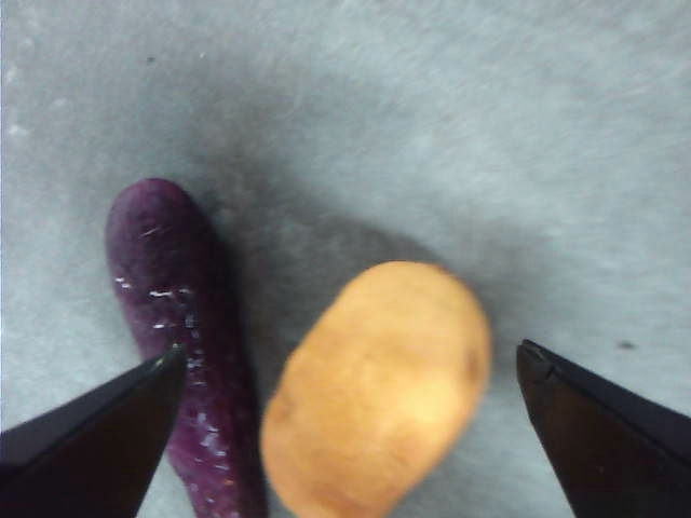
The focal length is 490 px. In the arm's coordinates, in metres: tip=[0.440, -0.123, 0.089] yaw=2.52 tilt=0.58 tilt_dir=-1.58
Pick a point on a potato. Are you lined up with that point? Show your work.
Potato: pixel (378, 390)
Spot straight below the gripper: (371, 354)
Error right in the picture ≈ 0.003 m
Error up in the picture ≈ -0.010 m
Picture right, in the arm's axes = (cos(yaw), sin(yaw)) = (cos(2.52), sin(2.52)) = (-0.813, 0.582)
Picture up, in the arm's axes = (-sin(yaw), cos(yaw)) = (-0.582, -0.813)
Move = error right × picture right + error up × picture up = 0.003 × (-0.813, 0.582) + (-0.010) × (-0.582, -0.813) = (0.003, 0.010) m
New position = tip + move = (0.440, -0.123) + (0.003, 0.010) = (0.443, -0.113) m
Distance to move = √(0.003² + 0.010²) = 0.010 m
Lined up (within 0.02 m)? 0.010 < 0.02, so yes
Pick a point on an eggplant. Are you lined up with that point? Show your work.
Eggplant: pixel (185, 325)
Spot straight below the gripper: (371, 354)
Error right in the picture ≈ -0.083 m
Error up in the picture ≈ 0.008 m
Picture right, in the arm's axes = (cos(yaw), sin(yaw)) = (cos(2.52), sin(2.52)) = (-0.813, 0.582)
Picture up, in the arm's axes = (-sin(yaw), cos(yaw)) = (-0.582, -0.813)
Move = error right × picture right + error up × picture up = -0.083 × (-0.813, 0.582) + 0.008 × (-0.582, -0.813) = (0.063, -0.055) m
New position = tip + move = (0.440, -0.123) + (0.063, -0.055) = (0.503, -0.178) m
Distance to move = √(0.063² + (-0.055)²) = 0.084 m
Lined up (within 0.02 m)? 0.084 ≥ 0.02, so no
